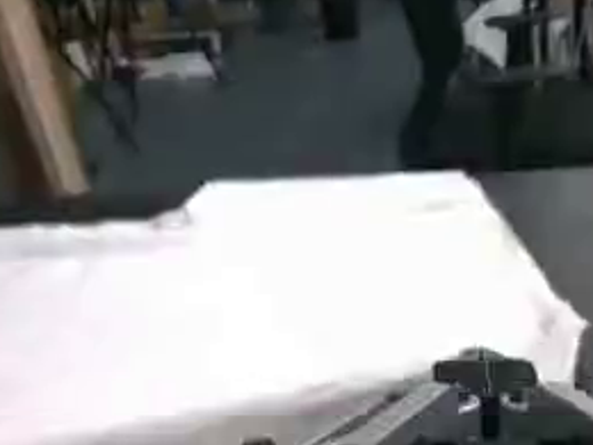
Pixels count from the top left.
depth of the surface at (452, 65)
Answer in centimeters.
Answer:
Depth: 156.3 cm.
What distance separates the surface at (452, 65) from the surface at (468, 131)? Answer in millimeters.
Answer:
Best guess: 150 mm.
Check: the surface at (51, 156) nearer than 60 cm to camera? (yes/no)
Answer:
no
